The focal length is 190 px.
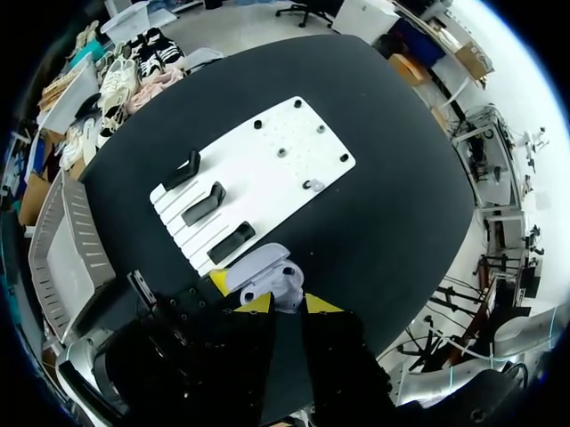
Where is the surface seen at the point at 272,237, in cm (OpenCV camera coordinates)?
(-2.3, 2.0, 26.7)

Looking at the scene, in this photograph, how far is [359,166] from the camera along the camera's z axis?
0.973 feet

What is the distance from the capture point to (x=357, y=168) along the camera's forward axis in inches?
11.64

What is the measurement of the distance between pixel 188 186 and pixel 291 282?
213mm

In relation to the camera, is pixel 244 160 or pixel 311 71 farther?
pixel 311 71

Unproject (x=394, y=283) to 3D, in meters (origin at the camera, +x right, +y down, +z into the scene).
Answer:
(0.200, 0.114, 0.305)

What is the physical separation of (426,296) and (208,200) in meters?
0.473

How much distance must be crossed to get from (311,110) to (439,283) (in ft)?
1.564

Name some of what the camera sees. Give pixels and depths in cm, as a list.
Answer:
- case (266,274): 12.1 cm

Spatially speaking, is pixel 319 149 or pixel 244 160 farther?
pixel 319 149

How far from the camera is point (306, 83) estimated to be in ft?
0.943

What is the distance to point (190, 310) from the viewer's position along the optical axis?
0.390 ft

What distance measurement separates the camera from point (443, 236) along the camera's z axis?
1.108 ft

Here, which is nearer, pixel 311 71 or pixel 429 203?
pixel 311 71

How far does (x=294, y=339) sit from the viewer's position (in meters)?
0.267

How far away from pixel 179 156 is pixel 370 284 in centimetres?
38.2

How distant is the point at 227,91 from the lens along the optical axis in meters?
0.262

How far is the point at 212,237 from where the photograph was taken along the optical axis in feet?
0.804
